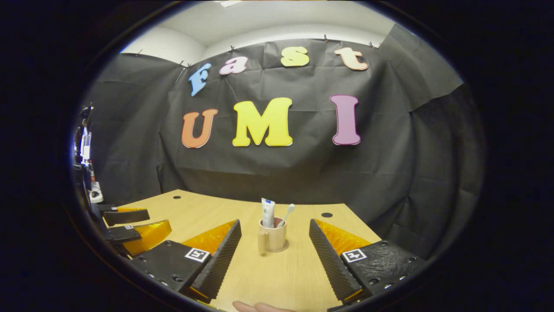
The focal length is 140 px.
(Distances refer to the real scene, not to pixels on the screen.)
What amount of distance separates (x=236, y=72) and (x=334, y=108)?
30.25 inches

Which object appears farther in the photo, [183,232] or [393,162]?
[393,162]

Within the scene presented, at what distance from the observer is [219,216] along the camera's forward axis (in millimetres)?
523

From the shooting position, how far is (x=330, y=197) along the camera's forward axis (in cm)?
70.1

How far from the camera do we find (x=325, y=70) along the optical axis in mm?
679

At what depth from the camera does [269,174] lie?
766 millimetres

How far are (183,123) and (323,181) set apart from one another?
1.144 m

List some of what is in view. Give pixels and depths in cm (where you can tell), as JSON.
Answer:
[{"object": "white toothpaste tube", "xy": [268, 213], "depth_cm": 33.0}, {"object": "white toothbrush", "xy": [282, 223]}, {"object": "wooden desk", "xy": [277, 277]}, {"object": "tan cup", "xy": [272, 237], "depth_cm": 31.2}]

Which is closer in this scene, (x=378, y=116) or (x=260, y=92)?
(x=378, y=116)

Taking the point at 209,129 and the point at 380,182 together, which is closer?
the point at 380,182

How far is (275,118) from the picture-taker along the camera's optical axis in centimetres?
75.0

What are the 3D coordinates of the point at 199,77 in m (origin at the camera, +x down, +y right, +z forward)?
(-0.837, -0.706, 0.890)

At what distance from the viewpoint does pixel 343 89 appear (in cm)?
63.5

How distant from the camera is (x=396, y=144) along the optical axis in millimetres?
550

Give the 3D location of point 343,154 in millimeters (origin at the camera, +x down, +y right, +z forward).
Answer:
(-31, 328, 654)

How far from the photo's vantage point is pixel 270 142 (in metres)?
0.765

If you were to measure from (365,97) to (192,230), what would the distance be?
1.046 metres

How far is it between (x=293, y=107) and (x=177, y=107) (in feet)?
3.425
